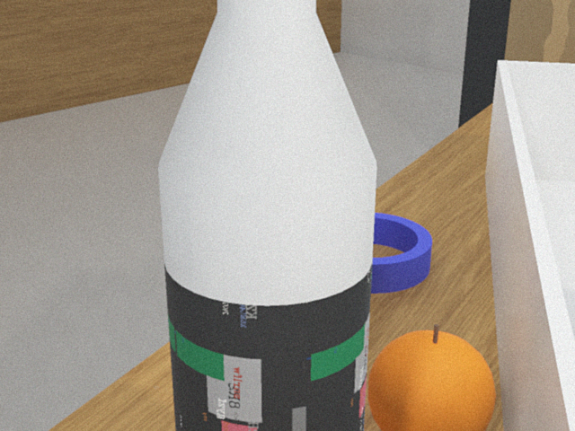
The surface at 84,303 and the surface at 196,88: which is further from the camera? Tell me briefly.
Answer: The surface at 84,303.
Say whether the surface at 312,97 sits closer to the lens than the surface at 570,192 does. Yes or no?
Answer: yes
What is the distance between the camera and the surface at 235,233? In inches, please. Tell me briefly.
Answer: 9.5 inches from the camera.
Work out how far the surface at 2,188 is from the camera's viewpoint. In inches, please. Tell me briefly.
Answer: Estimated at 108.7 inches.
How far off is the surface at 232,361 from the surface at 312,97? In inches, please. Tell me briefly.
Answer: Approximately 3.6 inches.
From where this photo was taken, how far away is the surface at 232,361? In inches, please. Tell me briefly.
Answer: Looks like 10.2 inches.
